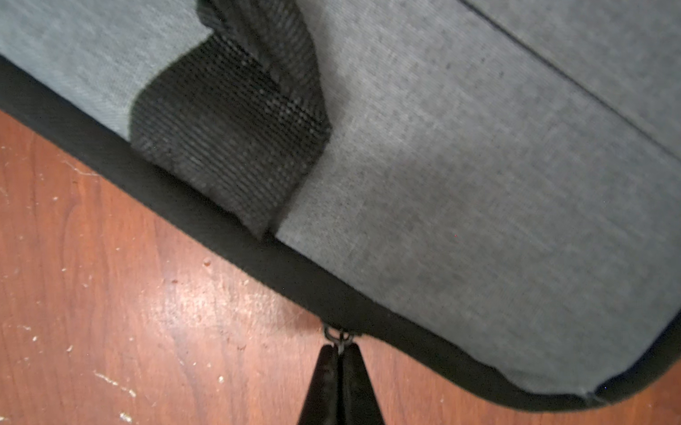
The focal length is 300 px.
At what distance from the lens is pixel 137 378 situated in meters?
0.131

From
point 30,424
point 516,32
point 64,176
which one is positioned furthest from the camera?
point 30,424

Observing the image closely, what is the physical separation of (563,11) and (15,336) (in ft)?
0.715

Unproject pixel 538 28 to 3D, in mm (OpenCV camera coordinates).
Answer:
(49, -42, 70)

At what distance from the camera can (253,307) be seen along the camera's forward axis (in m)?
0.121

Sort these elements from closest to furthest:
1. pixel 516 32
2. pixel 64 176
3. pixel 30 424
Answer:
pixel 516 32
pixel 64 176
pixel 30 424

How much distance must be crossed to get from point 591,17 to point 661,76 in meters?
0.024

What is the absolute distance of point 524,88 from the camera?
0.074 metres

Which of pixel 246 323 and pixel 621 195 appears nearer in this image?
pixel 621 195

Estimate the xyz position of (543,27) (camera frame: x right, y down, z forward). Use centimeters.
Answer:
(5.0, -4.3, 7.0)

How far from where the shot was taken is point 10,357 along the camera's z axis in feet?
0.433

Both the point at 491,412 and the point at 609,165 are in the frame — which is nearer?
the point at 609,165

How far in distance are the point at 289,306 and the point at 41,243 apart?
9.9 centimetres

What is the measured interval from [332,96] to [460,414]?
0.127 m

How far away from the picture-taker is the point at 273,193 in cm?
7.8

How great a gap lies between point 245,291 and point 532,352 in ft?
0.333

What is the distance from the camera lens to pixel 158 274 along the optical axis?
0.120 metres

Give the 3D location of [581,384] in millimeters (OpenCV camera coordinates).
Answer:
(81, 54, 103)

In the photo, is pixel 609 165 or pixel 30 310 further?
pixel 30 310

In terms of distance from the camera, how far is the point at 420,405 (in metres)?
0.126

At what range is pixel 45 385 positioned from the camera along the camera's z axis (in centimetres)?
13.4

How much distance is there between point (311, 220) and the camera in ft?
0.290

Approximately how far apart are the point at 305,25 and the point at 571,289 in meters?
0.100
